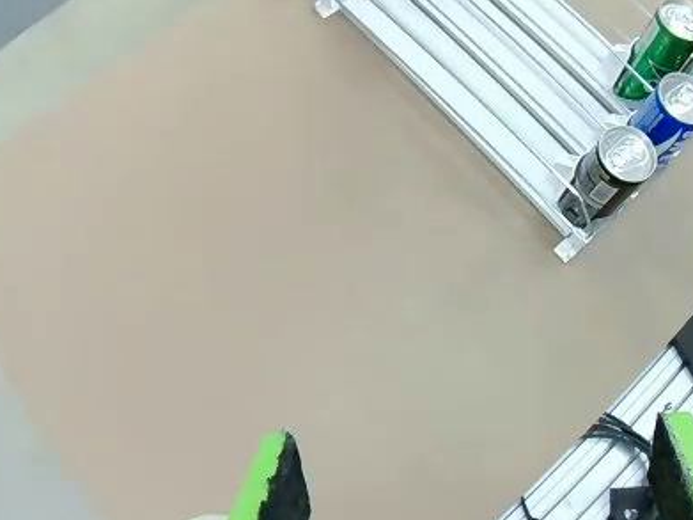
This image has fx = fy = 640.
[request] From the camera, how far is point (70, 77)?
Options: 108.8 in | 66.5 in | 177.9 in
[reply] 66.5 in
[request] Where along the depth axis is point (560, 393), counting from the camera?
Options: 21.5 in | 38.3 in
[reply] 21.5 in
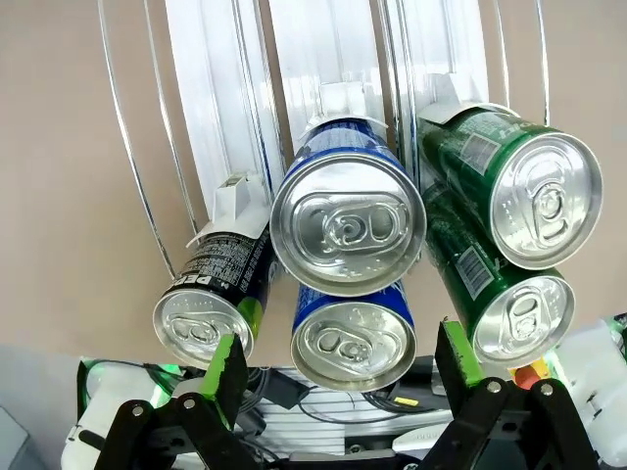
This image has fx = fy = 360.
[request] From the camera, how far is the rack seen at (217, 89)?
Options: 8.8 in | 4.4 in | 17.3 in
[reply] 8.8 in
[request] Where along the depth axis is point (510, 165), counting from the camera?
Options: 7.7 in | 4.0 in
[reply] 4.0 in
